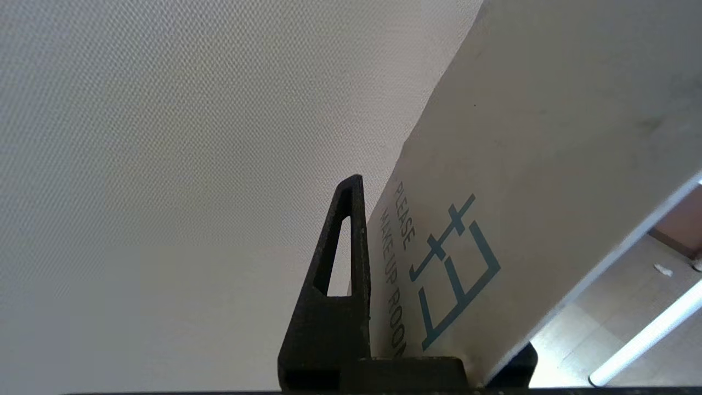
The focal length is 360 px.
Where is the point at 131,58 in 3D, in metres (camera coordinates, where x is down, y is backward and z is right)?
(-0.068, -0.167, -0.103)

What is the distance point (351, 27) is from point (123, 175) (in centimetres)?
14.5

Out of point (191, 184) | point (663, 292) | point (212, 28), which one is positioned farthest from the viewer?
point (663, 292)

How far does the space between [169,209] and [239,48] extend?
0.329 feet

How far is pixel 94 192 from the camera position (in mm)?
193

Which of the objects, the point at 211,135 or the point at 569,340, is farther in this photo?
the point at 569,340

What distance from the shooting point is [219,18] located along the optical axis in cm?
16.8

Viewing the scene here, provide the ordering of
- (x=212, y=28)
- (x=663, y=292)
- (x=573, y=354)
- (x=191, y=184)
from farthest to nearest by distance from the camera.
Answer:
(x=663, y=292), (x=573, y=354), (x=191, y=184), (x=212, y=28)

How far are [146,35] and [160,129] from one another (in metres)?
0.04

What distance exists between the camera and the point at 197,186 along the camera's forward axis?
0.676 feet

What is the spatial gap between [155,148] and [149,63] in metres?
0.04

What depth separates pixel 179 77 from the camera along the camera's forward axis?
17.7 centimetres

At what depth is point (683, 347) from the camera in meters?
1.29

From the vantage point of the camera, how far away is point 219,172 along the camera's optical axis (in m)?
0.21

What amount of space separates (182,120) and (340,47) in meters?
0.09

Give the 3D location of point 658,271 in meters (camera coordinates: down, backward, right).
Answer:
(0.307, -1.571, 1.367)

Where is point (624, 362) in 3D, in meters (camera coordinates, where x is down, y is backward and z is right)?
(0.452, -1.002, 0.775)

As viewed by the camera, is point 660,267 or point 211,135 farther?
point 660,267

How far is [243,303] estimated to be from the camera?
0.849 ft

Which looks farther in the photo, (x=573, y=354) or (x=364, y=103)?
(x=573, y=354)

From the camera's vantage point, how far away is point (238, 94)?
187mm

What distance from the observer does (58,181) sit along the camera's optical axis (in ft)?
0.61

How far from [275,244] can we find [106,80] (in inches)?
5.14
